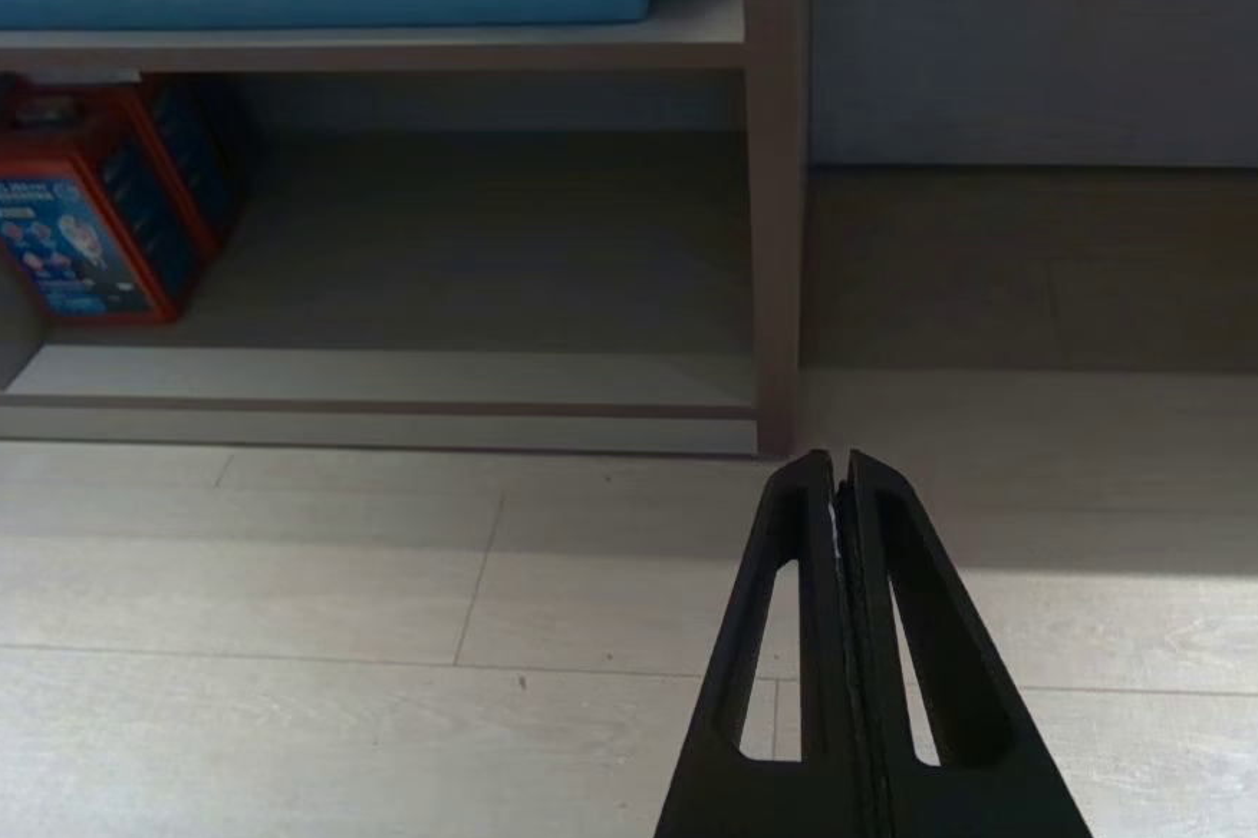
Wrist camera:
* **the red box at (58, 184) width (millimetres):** 169
